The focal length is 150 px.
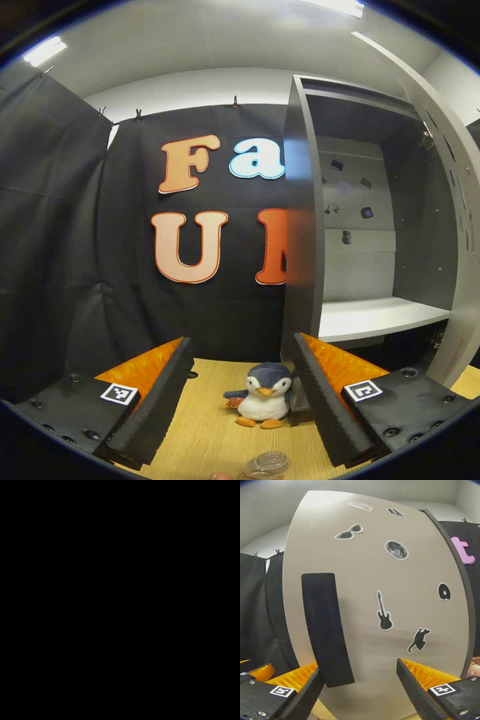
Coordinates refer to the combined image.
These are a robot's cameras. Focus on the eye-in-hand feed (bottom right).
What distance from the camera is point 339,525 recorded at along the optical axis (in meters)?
0.18

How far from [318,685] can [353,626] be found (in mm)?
82

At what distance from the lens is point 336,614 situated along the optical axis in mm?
123

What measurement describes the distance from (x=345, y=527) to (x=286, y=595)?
134 millimetres

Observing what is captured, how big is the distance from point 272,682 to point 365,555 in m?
0.19

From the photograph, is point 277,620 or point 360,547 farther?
point 277,620

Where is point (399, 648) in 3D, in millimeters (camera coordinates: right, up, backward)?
(52, -71, -171)

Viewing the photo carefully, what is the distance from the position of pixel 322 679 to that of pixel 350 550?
174 mm

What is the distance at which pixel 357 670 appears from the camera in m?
0.15

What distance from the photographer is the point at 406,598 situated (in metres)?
0.19

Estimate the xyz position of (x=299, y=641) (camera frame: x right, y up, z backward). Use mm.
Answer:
(-65, -50, -137)

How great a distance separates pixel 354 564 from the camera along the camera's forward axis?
17.3 cm

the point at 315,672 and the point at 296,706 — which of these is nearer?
the point at 296,706

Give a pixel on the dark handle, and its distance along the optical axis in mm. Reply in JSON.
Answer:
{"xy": [325, 628], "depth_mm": 120}

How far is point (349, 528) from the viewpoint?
184 millimetres

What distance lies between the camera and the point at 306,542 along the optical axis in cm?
15.7

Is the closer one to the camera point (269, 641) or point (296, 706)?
point (296, 706)

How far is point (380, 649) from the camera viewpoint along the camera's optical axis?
0.533 feet
